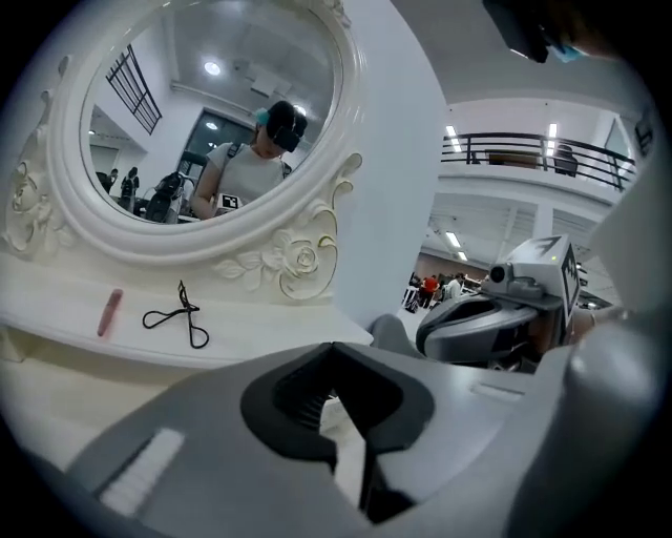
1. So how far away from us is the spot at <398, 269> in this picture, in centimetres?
58.5 centimetres.
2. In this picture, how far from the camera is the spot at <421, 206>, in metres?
0.573 metres.
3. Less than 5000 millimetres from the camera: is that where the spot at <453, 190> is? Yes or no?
Yes.
